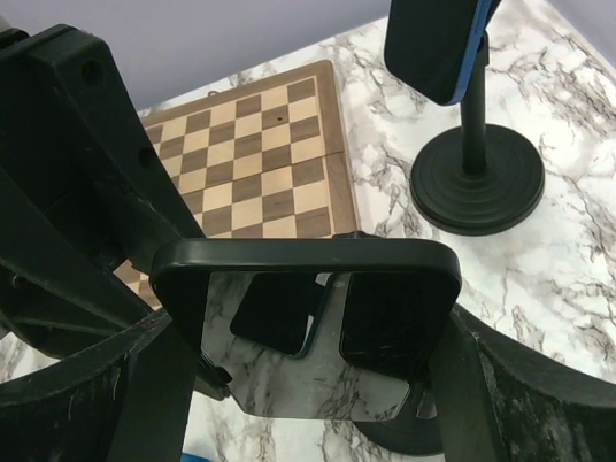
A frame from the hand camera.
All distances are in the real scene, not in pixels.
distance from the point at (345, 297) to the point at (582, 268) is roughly 291 millimetres
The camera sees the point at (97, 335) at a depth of 175 millimetres.
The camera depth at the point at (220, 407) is 358 millimetres.
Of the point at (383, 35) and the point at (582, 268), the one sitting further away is the point at (383, 35).
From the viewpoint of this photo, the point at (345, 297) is 108 millimetres away.
